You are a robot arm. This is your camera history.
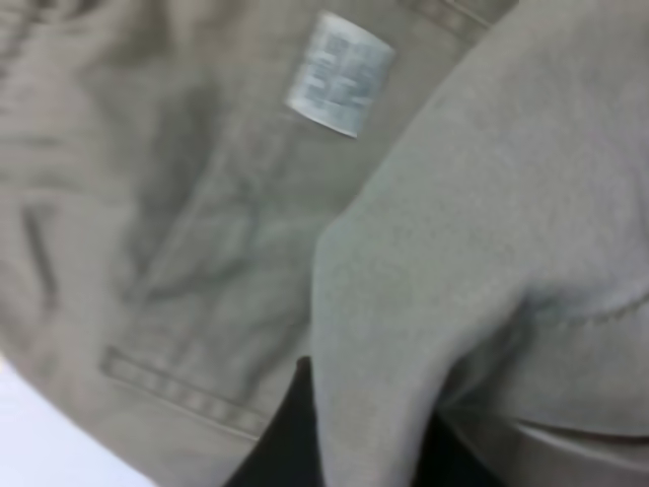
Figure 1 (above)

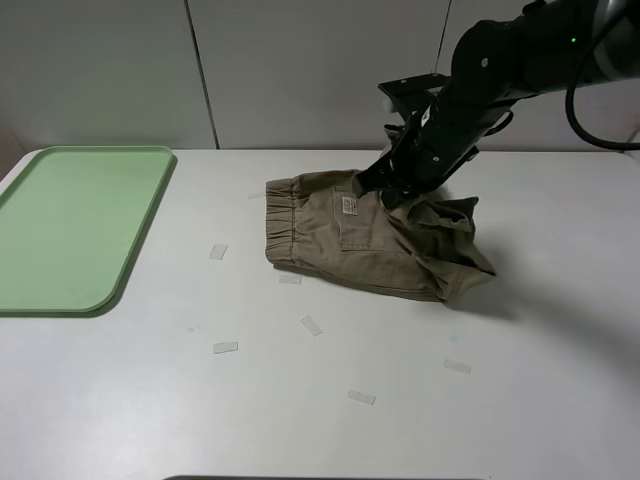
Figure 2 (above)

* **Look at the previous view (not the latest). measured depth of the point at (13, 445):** 8 inches
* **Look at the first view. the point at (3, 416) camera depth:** 8 inches
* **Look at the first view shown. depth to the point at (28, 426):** 8 inches
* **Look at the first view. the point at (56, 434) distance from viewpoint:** 8 inches
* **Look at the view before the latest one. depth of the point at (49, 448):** 8 inches
